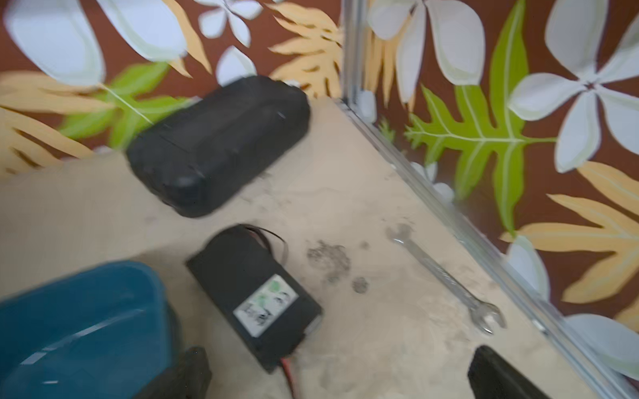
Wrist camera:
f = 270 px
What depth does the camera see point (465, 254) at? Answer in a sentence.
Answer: Point (465, 254) appears at a camera distance of 312 mm.
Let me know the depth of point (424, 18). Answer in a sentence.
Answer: The depth of point (424, 18) is 367 mm.
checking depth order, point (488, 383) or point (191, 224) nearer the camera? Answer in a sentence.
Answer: Checking point (488, 383) against point (191, 224), the one with less depth is point (488, 383).
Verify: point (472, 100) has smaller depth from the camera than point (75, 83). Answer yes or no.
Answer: Yes.
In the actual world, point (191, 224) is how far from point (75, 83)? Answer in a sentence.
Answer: Measured in 3D, the distance from point (191, 224) to point (75, 83) is 263 mm.
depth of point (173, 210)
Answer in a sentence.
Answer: Measured from the camera, point (173, 210) is 372 mm away.
